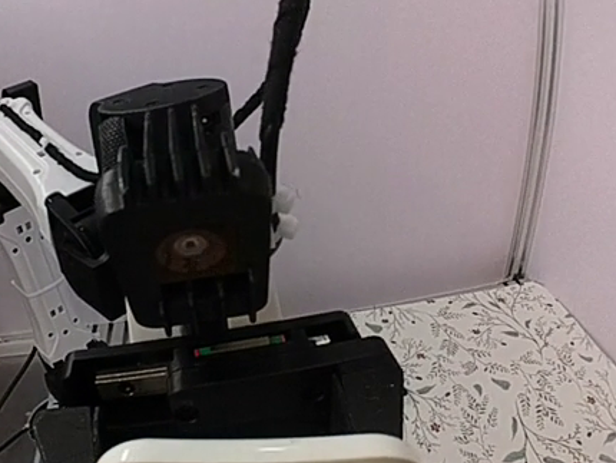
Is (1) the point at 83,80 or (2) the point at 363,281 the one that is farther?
(2) the point at 363,281

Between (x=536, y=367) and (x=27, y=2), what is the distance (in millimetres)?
896

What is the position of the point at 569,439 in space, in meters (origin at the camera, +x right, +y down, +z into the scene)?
(0.357, 0.271, 0.552)

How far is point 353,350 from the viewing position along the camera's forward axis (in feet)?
0.490

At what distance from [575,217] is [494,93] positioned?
0.806ft

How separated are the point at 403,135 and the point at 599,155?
1.051ft

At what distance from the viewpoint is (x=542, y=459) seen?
53.1 cm

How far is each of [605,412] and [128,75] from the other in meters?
0.820

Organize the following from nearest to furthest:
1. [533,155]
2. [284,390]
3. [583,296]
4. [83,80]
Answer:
[284,390], [83,80], [583,296], [533,155]

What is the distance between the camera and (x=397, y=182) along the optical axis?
78.7 centimetres

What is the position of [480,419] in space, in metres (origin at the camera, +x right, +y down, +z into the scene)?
(0.237, 0.248, 0.599)

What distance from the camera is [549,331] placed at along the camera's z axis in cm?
74.1

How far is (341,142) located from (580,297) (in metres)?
0.487

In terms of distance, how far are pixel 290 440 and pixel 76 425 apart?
0.090m

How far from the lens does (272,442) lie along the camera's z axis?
60 millimetres

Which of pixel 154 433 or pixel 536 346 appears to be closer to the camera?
pixel 154 433

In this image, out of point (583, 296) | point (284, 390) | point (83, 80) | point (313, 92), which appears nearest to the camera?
point (284, 390)

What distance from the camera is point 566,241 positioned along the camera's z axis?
780 millimetres

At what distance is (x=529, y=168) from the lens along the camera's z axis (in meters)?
0.824

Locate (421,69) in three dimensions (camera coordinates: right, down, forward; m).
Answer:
(0.176, -0.244, 0.704)

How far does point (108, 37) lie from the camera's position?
580 millimetres

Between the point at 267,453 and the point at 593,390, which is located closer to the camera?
the point at 267,453

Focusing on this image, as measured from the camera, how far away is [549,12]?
2.238 ft
